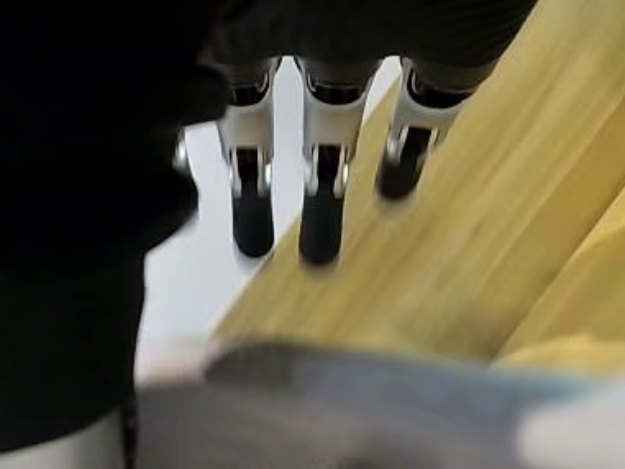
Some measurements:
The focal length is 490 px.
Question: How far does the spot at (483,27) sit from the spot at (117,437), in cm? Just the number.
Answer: 7.4

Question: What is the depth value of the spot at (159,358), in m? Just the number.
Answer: 0.098

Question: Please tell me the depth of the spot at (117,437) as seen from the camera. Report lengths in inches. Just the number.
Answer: 2.6

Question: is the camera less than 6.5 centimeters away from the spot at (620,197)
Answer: nope

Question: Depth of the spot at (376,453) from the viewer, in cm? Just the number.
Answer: 11.5

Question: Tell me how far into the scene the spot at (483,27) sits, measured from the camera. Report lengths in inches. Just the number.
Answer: 2.7

